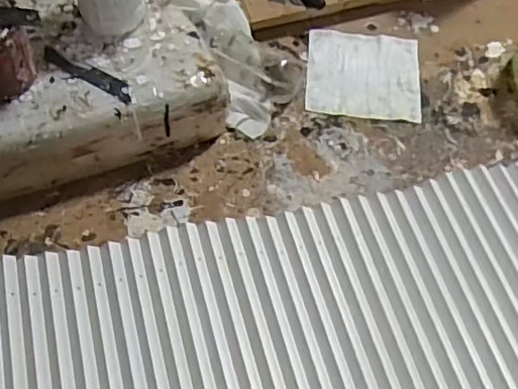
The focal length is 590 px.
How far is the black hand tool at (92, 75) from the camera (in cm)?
55.6
